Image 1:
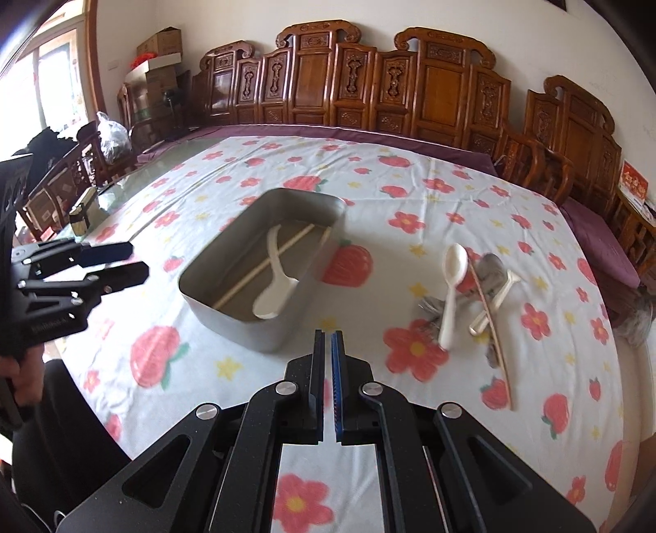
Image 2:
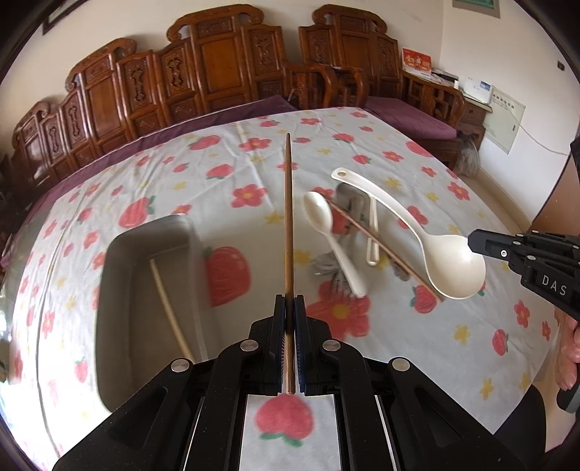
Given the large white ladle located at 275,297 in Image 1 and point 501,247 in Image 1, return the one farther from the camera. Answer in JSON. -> {"value": "point 501,247 in Image 1"}
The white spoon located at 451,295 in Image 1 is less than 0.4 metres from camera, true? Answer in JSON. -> {"value": true}
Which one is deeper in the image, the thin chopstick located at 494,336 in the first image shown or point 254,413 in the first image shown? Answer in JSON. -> {"value": "thin chopstick located at 494,336 in the first image shown"}
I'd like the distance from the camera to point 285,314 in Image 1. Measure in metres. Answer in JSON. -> {"value_m": 0.210}
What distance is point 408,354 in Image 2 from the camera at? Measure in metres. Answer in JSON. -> {"value_m": 0.177}
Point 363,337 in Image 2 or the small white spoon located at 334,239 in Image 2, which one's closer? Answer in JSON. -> {"value": "point 363,337 in Image 2"}
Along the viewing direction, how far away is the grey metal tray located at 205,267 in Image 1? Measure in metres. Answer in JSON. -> {"value_m": 0.261}
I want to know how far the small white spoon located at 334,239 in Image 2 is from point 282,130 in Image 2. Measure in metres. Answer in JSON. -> {"value_m": 0.351}
